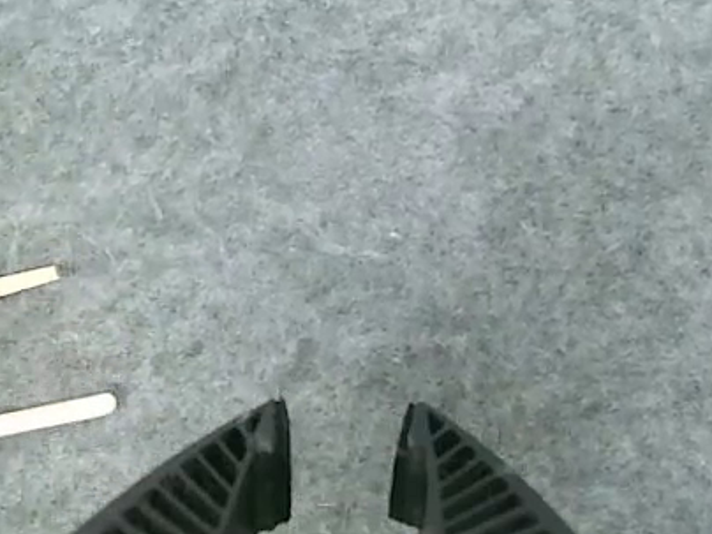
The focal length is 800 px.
[INFO] less depth (the surface at (50, 527) vs the surface at (101, 55)): the surface at (50, 527)
[INFO] nearer item, the surface at (224, 457) vs the surface at (390, 11): the surface at (224, 457)
[INFO] the surface at (564, 212) depth from viewpoint: 21.5 cm
[INFO] camera depth of the surface at (23, 400): 21.4 cm
